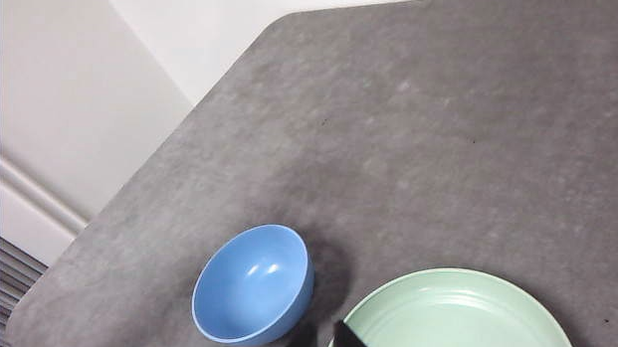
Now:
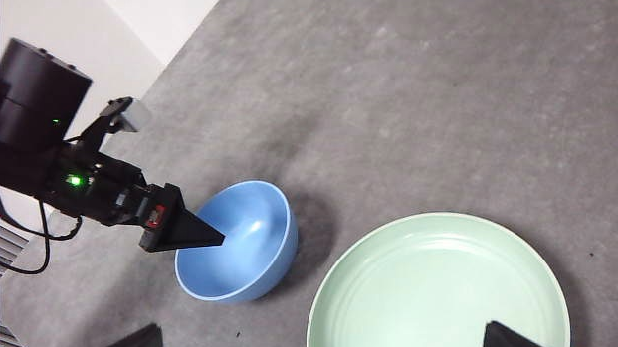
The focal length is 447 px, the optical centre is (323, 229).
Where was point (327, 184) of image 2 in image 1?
[345, 231]
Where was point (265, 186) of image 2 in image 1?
[285, 231]
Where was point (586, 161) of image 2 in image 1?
[602, 226]
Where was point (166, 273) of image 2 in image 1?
[181, 311]
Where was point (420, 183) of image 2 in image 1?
[436, 237]
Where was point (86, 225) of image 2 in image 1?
[106, 256]
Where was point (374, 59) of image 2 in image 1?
[395, 112]
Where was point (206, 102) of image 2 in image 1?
[231, 144]
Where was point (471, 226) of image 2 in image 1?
[486, 284]
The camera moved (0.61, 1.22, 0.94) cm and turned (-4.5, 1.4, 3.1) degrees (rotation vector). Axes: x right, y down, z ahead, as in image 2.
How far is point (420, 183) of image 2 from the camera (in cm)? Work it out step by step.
Match in image 1: (436, 237)
Lens distortion: small
Corrected for the turn = (436, 237) rotated by (4.5, -1.4, -3.1) degrees = (424, 196)
Parallax in y = 196 - 183 = 13 px
Pixels from centre = 196 - 229 = -33 px
Depth = (focal length · move down - pixels from centre · move ahead) / parallax = (447 · 1.22 - (-33) · 0.94) / 13 = (545.34 - (-31.02)) / 13 = 576.36 / 13 = 44.3 cm
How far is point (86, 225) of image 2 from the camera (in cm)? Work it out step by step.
Match in image 1: (106, 256)
Lens distortion: small
Corrected for the turn = (106, 256) rotated by (4.5, -1.4, -3.1) degrees = (94, 233)
Parallax in x = 94 - 86 = 8 px, too small to triangulate
Depth ≈ 67.4 cm
